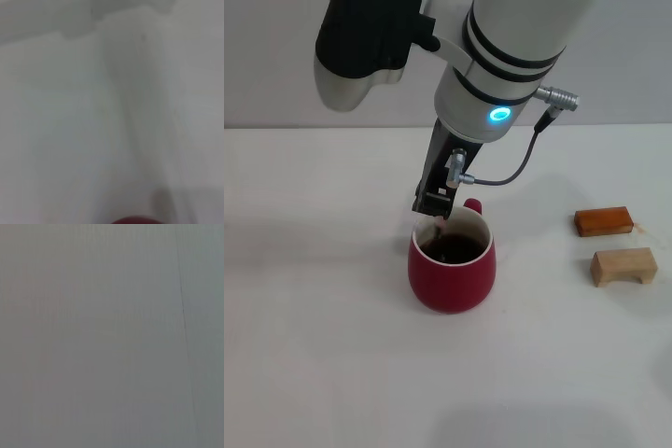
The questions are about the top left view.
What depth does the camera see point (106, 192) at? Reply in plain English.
311 mm or so.
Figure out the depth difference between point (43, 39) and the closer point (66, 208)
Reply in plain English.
The gap is 56 mm.
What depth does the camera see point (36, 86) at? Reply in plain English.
It's about 331 mm away.
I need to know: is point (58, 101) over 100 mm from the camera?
Yes
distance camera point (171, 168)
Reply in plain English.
Roughly 337 mm.
